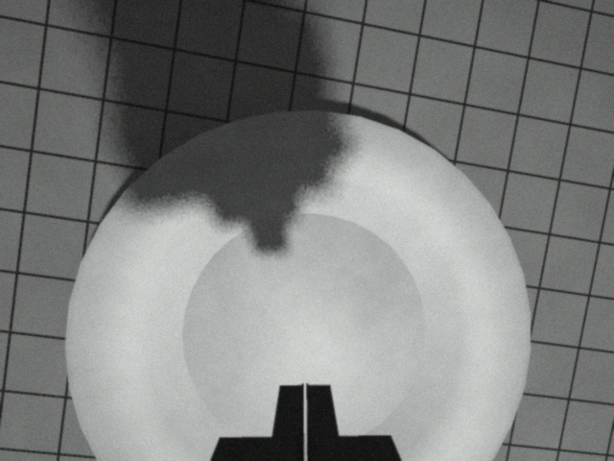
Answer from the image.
Prompt: How far is the spot at (102,435) from where the picture was taken, in cm? Answer in JSON.
Response: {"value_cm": 17.6}

Prompt: how far is the spot at (90,74) from the plate at (298,296) in real life
In cm, please. Answer in JSON.
Response: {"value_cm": 16.2}

Prompt: What's the range from the camera to the plate at (298,296), in cm? Answer in JSON.
Response: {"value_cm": 19.6}

Prompt: How far is the spot at (543,364) from where the picture was taken, in cm? Answer in JSON.
Response: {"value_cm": 21.4}

Prompt: Depth reading at the spot at (328,24), in cm? Answer in JSON.
Response: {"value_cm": 19.2}

Prompt: Could you estimate how far the spot at (466,260) is from the camera, in cm? Answer in JSON.
Response: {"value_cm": 19.1}

Prompt: Tell me how far into the scene the spot at (366,321) sits, measured from the camera. In cm, please. Answer in JSON.
Response: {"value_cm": 20.0}

Prompt: Taking 40 cm as the threshold, is the spot at (90,74) beyond it from the camera? Answer in JSON.
Response: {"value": false}

